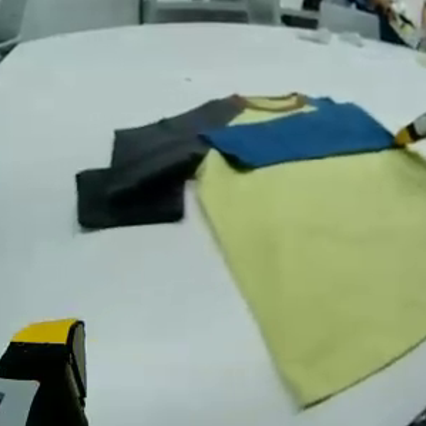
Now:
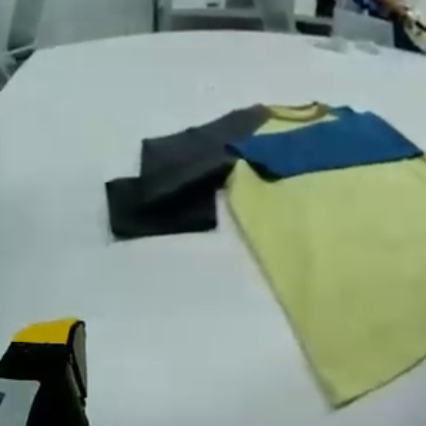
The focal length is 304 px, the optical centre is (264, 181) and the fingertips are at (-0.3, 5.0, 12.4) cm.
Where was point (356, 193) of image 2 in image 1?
[332, 184]
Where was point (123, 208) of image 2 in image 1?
[92, 200]
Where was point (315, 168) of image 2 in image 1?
[289, 159]
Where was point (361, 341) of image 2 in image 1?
[331, 338]
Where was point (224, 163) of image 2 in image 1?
[194, 153]
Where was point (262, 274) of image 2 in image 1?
[229, 267]
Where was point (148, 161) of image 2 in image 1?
[119, 152]
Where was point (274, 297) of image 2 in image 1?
[240, 291]
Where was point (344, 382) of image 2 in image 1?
[312, 381]
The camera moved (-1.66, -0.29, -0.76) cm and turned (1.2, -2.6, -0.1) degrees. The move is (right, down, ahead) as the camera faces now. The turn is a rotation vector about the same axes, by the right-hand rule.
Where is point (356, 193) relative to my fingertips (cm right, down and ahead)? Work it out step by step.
Same point in image 1: (332, 184)
Lens distortion: too large to triangulate
Depth ≈ 35.7 cm
Right of the camera ≈ 11.2 cm
Down from the camera ≈ 1.4 cm
From the fingertips = (right, down, depth) - fingertips = (11.2, 1.4, 35.7) - (-0.3, 5.0, 12.4) = (11.5, -3.6, 23.3) cm
Would the fingertips close on that exact spot? no
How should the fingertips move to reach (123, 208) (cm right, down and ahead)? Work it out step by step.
Same point in image 1: (92, 200)
Lens distortion: too large to triangulate
Depth ≈ 27.8 cm
Right of the camera ≈ -14.0 cm
Down from the camera ≈ 2.7 cm
From the fingertips = (right, down, depth) - fingertips = (-14.0, 2.7, 27.8) - (-0.3, 5.0, 12.4) = (-13.7, -2.3, 15.4) cm
Would the fingertips close on that exact spot? no
